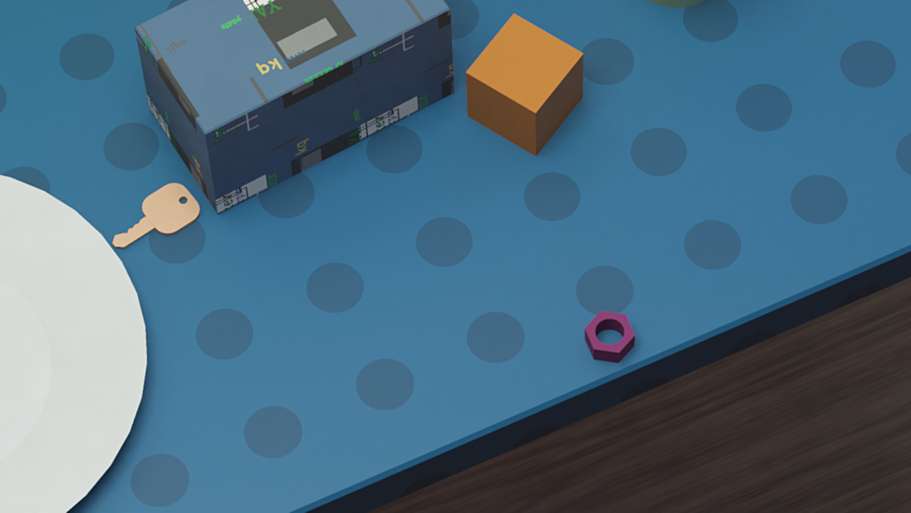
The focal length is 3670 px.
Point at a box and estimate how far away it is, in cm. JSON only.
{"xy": [287, 82], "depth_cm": 159.8}
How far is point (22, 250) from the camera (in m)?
1.63
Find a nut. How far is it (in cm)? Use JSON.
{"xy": [613, 324], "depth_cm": 161.0}
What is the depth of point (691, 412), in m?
2.28
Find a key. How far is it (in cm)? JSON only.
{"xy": [162, 215], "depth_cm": 164.5}
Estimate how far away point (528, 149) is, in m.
1.66
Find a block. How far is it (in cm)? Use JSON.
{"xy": [524, 85], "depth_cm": 163.3}
